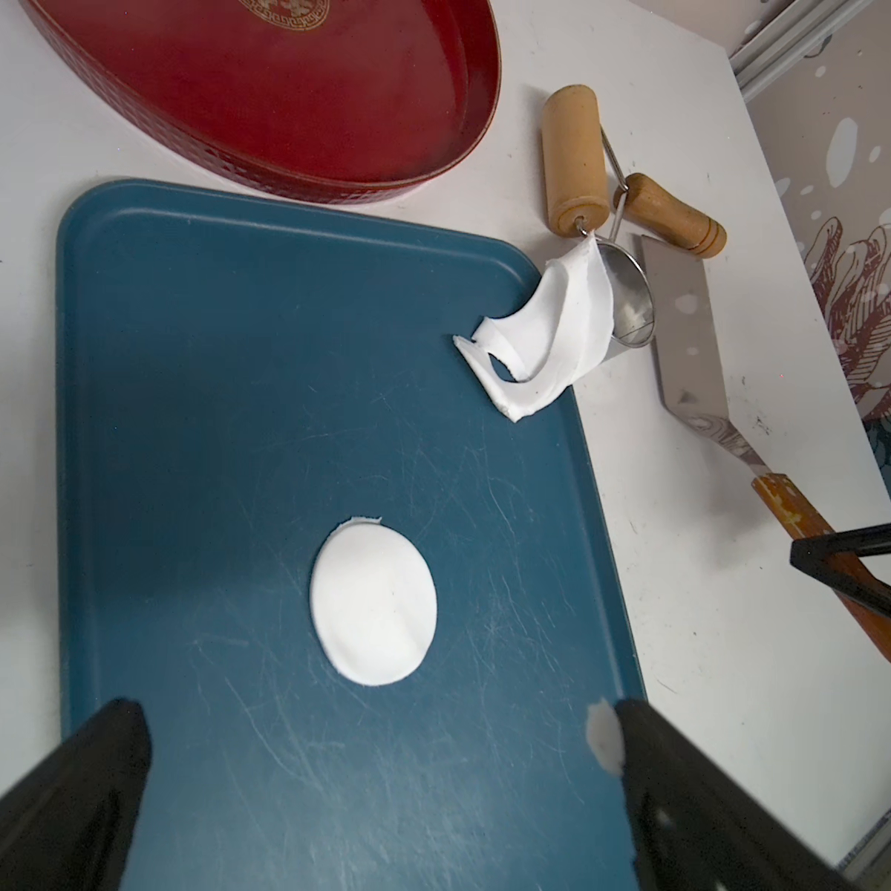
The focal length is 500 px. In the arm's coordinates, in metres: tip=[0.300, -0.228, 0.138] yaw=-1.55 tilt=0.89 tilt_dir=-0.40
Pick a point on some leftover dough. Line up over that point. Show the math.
Leftover dough: at (533, 346)
Spot straight below the gripper: (246, 664)
Error right in the picture ~ 0.158 m
Error up in the picture ~ 0.161 m
Picture right, in the arm's axes = (cos(yaw), sin(yaw)) = (cos(-1.55), sin(-1.55)) = (0.021, -1.000)
Picture up, in the arm's axes = (-sin(yaw), cos(yaw)) = (1.000, 0.021)
Move = error right * picture right + error up * picture up = 0.158 * (0.021, -1.000) + 0.161 * (1.000, 0.021) = (0.164, -0.155) m
Target = tip + move = (0.300, -0.228) + (0.164, -0.155) = (0.464, -0.383) m
Length of the move = sqrt(0.164**2 + (-0.155)**2) = 0.226 m
Lined up before the move (within 0.02 m)? 0.226 >= 0.02, so no
